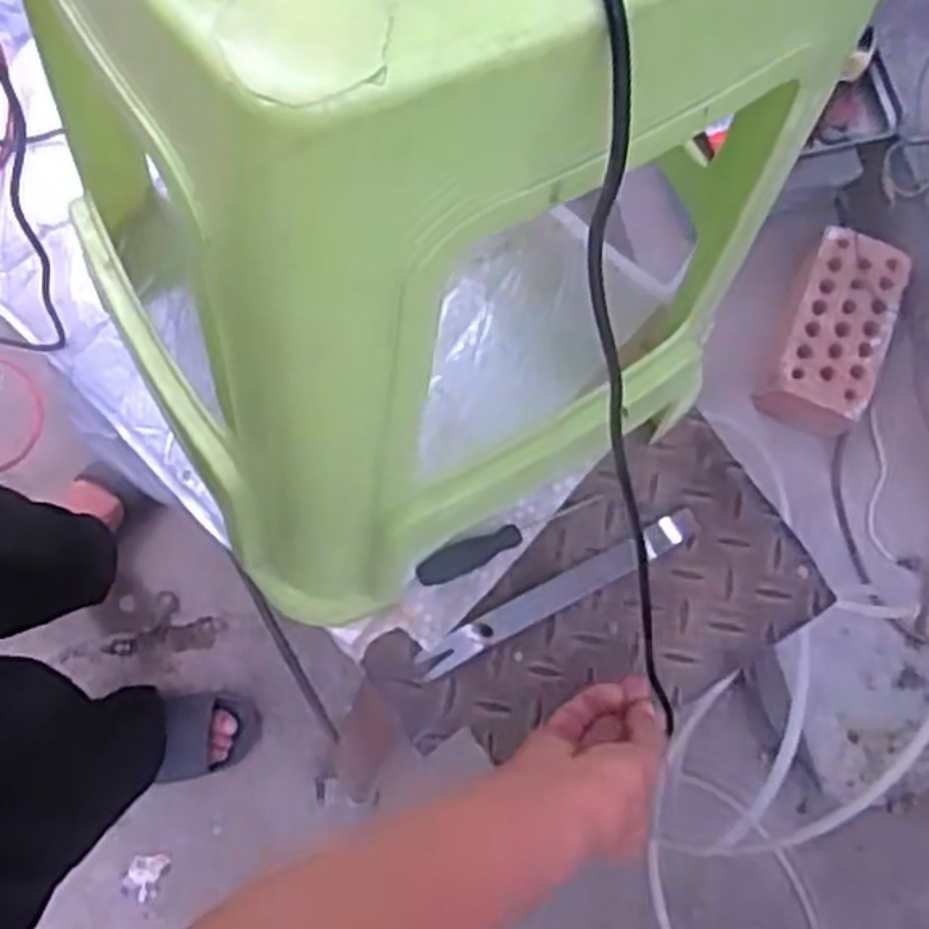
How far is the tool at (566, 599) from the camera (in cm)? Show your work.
Opposite edges: (416, 672), (692, 522)
Physical span parallel to the image plane ≈ 22.2 cm
Span in the image = sqrt((692 - 416)^2 + (672 - 522)^2) = 314 px
Focal length ≈ 990 px
Depth = focal length * physical span / span in the image = 990 * 22.2 / 314 = 70.0 cm
